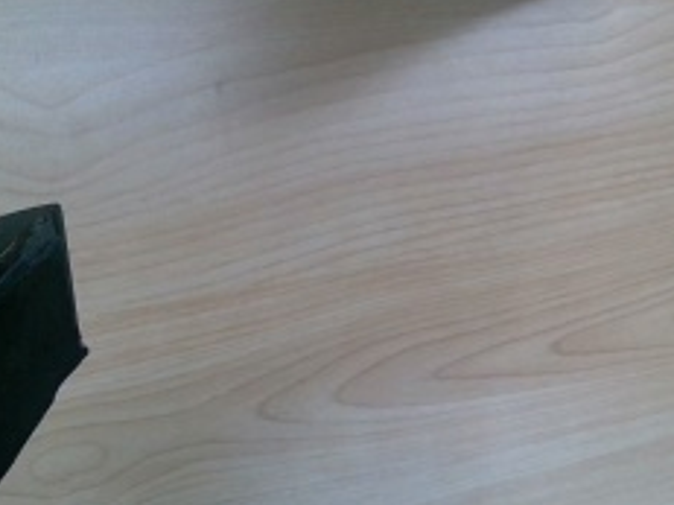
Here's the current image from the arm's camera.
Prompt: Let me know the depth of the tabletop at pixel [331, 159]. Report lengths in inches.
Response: About 9 in

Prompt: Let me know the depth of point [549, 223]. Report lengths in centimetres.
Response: About 25 cm

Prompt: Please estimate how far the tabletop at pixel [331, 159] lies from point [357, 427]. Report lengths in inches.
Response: About 4 in

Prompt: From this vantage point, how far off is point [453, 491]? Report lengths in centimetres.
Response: About 25 cm

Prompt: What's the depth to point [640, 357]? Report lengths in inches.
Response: About 10 in

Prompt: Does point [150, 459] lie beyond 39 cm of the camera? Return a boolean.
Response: False

